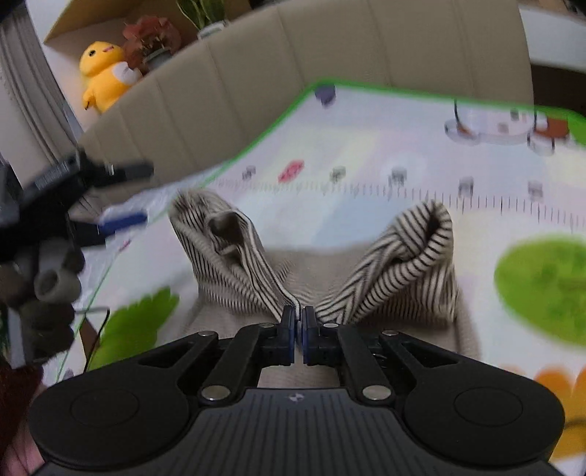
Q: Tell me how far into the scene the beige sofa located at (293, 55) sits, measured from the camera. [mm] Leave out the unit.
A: 484
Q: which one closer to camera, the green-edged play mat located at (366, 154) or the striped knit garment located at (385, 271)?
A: striped knit garment
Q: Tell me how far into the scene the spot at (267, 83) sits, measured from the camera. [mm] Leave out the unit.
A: 538
